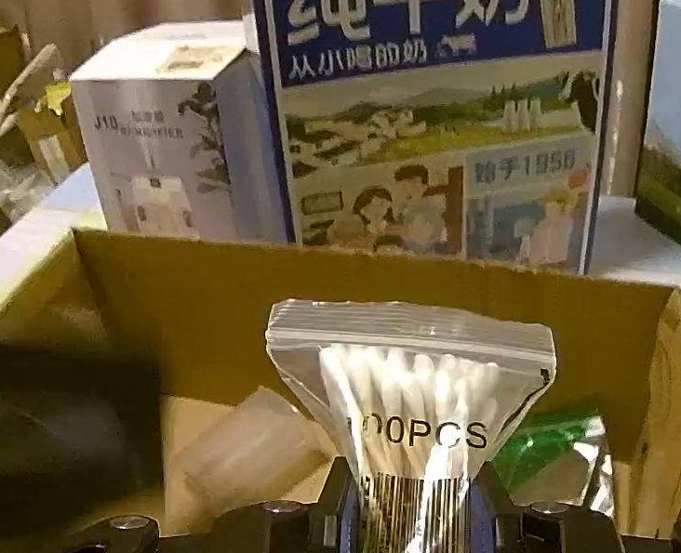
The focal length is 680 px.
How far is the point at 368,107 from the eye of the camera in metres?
0.397

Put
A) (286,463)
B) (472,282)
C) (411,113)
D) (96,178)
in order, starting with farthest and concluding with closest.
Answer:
(96,178) → (411,113) → (286,463) → (472,282)

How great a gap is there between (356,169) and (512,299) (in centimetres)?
14.1

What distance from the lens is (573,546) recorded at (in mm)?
80

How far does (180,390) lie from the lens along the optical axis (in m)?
0.441

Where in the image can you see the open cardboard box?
[377, 287]

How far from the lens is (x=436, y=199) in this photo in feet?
1.451

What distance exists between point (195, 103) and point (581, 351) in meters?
0.291

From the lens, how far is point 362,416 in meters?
0.137

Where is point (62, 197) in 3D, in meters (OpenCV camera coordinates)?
(-0.303, -0.087, 0.714)

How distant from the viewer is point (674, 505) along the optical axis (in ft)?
0.737

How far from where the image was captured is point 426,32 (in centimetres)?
37.9

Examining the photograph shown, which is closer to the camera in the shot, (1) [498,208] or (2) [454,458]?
(2) [454,458]

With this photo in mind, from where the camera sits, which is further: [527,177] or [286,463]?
[527,177]

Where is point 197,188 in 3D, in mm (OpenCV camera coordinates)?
(-103, -63, 490)

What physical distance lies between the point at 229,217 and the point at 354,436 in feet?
1.241

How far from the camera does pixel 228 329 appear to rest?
39.3 cm

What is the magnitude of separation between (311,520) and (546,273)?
238 mm
